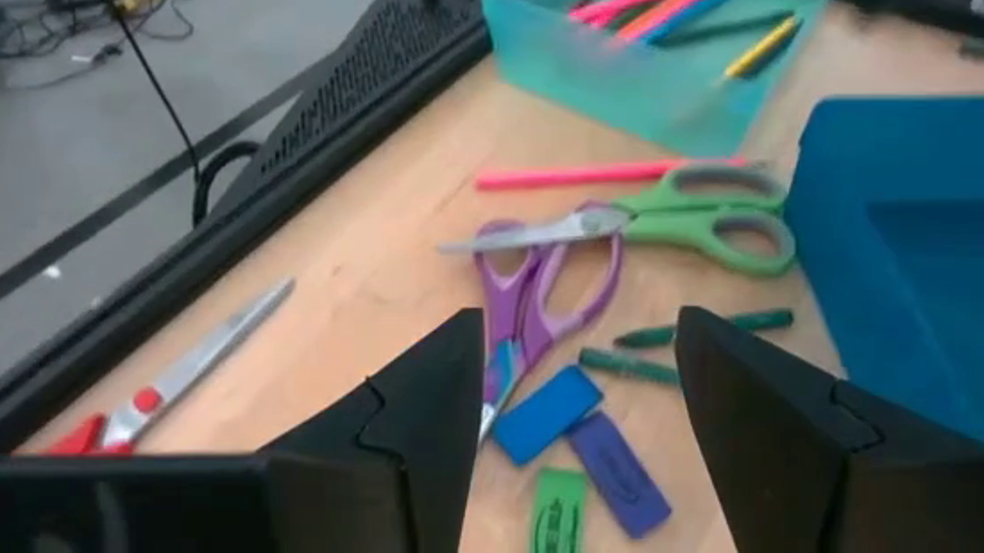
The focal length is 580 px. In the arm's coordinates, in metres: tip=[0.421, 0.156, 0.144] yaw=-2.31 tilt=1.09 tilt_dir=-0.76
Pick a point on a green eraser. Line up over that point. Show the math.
Green eraser: at (555, 509)
Spot straight below the gripper: (548, 547)
Gap right in the image: about 0.003 m
Gap up in the image: about 0.012 m
Image right, in the arm's axes = (cos(yaw), sin(yaw)) = (cos(-2.31), sin(-2.31)) = (-0.674, -0.739)
Image up, in the arm's axes = (-sin(yaw), cos(yaw)) = (0.739, -0.674)
Move = gap right * image right + gap up * image up = 0.003 * (-0.674, -0.739) + 0.012 * (0.739, -0.674) = (0.007, -0.010) m
Target = tip + move = (0.421, 0.156) + (0.007, -0.010) = (0.428, 0.146) m
Distance to move = sqrt(0.007^2 + (-0.010)^2) = 0.012 m
Lined up already (within 0.02 m)? 0.012 < 0.02, so yes
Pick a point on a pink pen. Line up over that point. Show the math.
Pink pen: at (607, 178)
Spot straight below the gripper: (548, 547)
Gap right in the image: about 0.037 m
Gap up in the image: about 0.192 m
Image right, in the arm's axes = (cos(yaw), sin(yaw)) = (cos(-2.31), sin(-2.31)) = (-0.674, -0.739)
Image up, in the arm's axes = (-sin(yaw), cos(yaw)) = (0.739, -0.674)
Move = gap right * image right + gap up * image up = 0.037 * (-0.674, -0.739) + 0.192 * (0.739, -0.674) = (0.117, -0.157) m
Target = tip + move = (0.421, 0.156) + (0.117, -0.157) = (0.538, -0.001) m
Distance to move = sqrt(0.117^2 + (-0.157)^2) = 0.196 m
Lined up already (within 0.02 m)? 0.196 >= 0.02, so no
